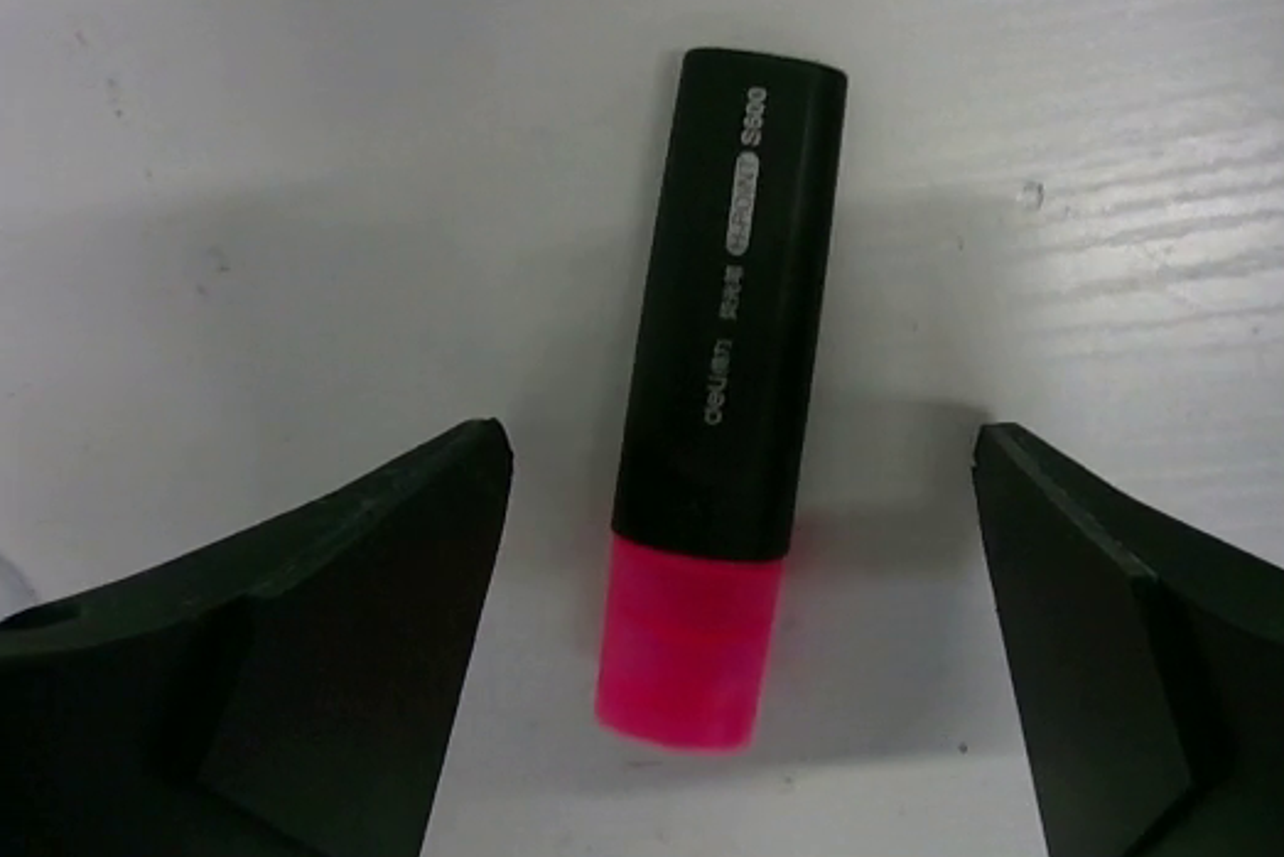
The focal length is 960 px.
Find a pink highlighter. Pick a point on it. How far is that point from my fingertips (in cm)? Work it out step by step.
Where the fingertips would meet: pixel (739, 442), depth ≈ 14.9 cm
Pink highlighter: pixel (735, 281), depth ≈ 13.4 cm
Ahead = object depth − fingertip depth = 13.4 − 14.9 = -1.5 cm
Right of the fingertips ≈ 0.0 cm
Down from the fingertips ≈ -2.4 cm
Straight-line distance = √(ahead² + right² + down²) = √((-1.5)² + 0.0² + (-2.4)²) = 2.8 cm
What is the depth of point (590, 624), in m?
0.158
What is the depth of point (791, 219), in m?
0.134
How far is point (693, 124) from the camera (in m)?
0.132
